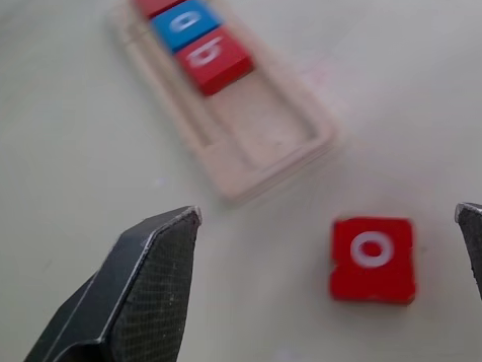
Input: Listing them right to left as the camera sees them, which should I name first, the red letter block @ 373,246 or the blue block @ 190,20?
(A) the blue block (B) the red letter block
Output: B
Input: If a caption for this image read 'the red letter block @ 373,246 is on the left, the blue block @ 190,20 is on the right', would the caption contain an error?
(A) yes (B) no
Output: A
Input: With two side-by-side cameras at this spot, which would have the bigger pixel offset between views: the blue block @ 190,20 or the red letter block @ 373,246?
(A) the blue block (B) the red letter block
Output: B
